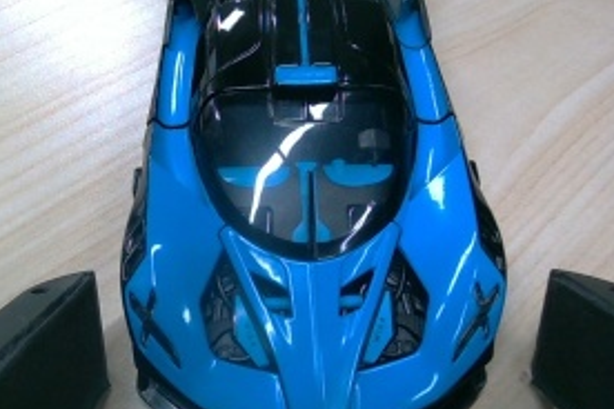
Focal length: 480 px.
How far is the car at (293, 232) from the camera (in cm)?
8.4
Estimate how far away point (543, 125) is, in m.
0.13
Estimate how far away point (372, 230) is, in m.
0.09
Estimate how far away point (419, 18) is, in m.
0.10
